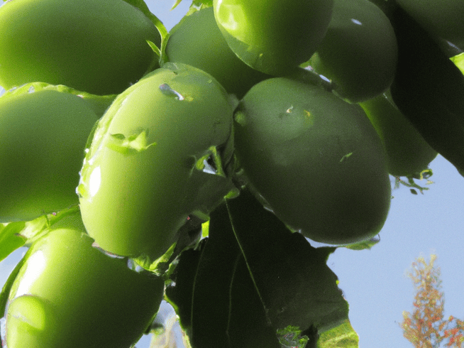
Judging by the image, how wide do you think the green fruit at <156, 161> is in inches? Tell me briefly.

0.6 inches

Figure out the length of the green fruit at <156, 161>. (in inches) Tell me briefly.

0.9 inches, roughly.

